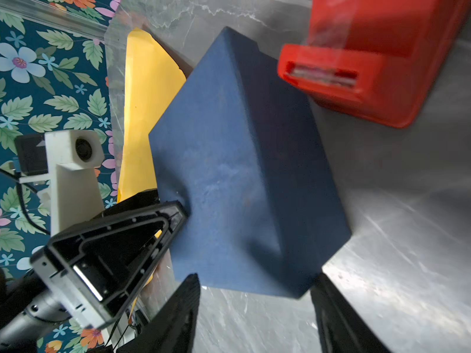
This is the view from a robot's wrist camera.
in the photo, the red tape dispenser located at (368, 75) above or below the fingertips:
above
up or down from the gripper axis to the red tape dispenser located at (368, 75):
up
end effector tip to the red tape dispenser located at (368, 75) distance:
9 centimetres
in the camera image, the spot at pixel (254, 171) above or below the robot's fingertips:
above
